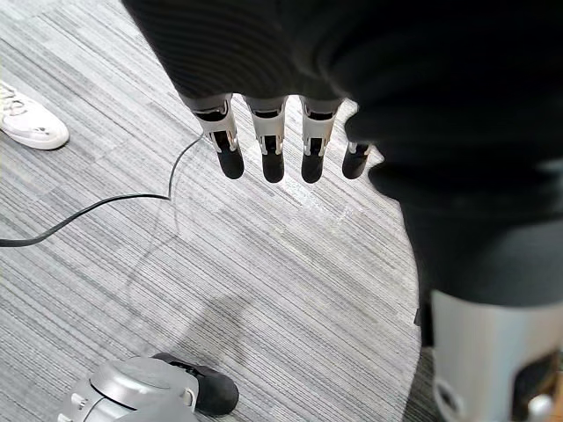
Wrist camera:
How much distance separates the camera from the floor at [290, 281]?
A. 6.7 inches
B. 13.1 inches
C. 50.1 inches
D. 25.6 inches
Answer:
D.
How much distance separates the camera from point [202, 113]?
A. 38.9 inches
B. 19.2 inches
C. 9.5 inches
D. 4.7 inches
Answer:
D.
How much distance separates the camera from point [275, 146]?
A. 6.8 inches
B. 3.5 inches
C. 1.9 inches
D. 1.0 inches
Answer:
A.
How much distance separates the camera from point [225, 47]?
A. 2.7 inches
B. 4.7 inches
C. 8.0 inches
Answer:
A.
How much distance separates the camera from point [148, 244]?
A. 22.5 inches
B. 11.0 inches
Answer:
A.
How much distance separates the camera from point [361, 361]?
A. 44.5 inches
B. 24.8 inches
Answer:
B.
